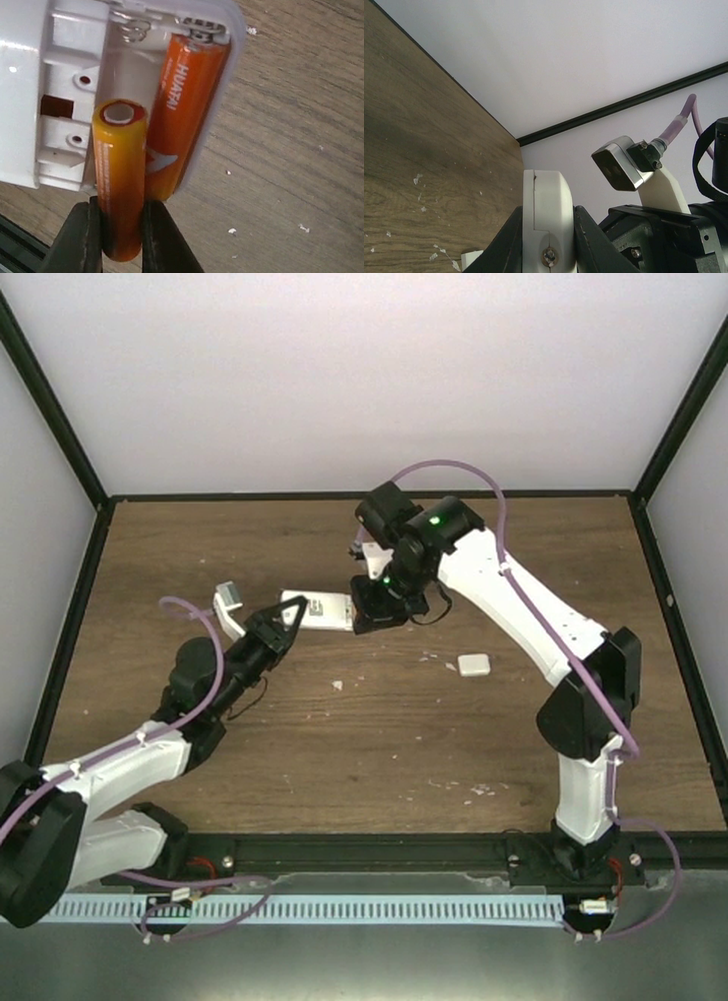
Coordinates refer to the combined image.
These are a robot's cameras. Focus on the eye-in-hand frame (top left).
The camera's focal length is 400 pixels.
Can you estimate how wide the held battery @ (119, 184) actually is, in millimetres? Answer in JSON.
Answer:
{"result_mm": 10}
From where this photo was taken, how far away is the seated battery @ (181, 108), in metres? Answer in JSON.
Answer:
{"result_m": 0.075}
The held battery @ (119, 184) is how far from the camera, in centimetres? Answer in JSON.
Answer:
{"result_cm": 8.2}
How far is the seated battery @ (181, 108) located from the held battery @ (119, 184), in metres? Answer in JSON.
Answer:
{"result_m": 0.021}
